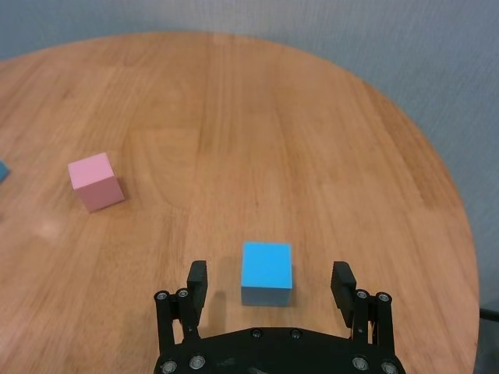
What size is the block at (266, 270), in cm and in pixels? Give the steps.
True size ~ 4.0 cm
Opposite edges: (266, 243), (266, 305)
Size in the image = 305 - 243 = 62 px
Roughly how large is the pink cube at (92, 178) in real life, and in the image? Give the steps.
True size ~ 4.2 cm
Opposite edges: (85, 158), (104, 207)
Size in the image = sqrt((104 - 85)**2 + (207 - 158)**2) = 53 px
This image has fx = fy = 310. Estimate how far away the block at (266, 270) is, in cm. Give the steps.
Distance from the camera = focal length * true size / size in the image = 310 * 4.0 / 62 = 20.0 cm
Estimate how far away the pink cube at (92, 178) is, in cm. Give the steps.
Distance from the camera = focal length * true size / size in the image = 310 * 4.2 / 53 = 24.6 cm
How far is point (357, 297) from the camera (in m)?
0.137
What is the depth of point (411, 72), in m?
0.456
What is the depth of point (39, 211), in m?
0.250
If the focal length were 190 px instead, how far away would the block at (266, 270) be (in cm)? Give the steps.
Distance from the camera = focal length * true size / size in the image = 190 * 4.0 / 62 = 12.3 cm
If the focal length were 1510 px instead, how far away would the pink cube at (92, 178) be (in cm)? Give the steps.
Distance from the camera = focal length * true size / size in the image = 1510 * 4.2 / 53 = 119.7 cm
